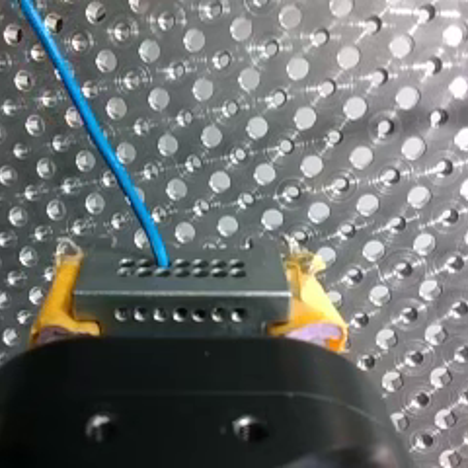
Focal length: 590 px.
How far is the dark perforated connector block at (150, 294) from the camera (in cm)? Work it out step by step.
Real size ~ 4.1 cm
Opposite edges: (74, 296), (287, 291)
Size in the image = sqrt((287 - 74)**2 + (296 - 291)**2) = 213 px
Depth = focal length * real size / size in the image = 590 * 4.1 / 213 = 11.4 cm
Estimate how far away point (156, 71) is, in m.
0.253
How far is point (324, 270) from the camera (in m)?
0.252
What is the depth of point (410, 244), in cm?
24.5
